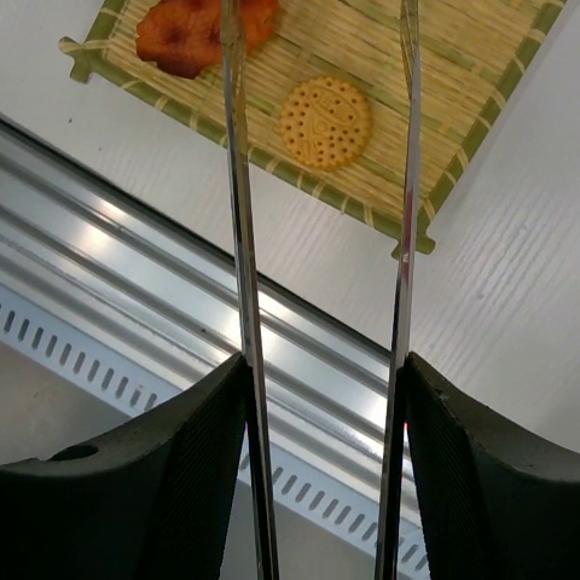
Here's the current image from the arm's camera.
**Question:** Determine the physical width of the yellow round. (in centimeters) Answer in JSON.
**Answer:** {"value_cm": 4.9}

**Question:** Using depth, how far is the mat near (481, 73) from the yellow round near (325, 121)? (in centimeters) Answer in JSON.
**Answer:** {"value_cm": 8.4}

